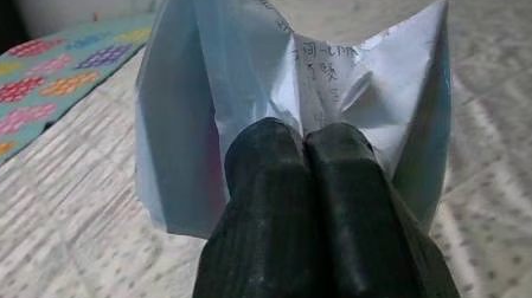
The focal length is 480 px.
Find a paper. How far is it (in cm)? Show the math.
Position in the image: (243, 103)
Endpoints: (135, 99), (450, 99)
Apparent span = 450 - 135 = 315 px
True span ~ 8.1 cm
Depth = focal length * true span / apparent span = 480 * 8.1 / 315 = 12.3 cm
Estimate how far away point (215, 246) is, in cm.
6.8
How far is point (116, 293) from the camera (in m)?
0.415
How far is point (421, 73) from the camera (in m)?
0.124
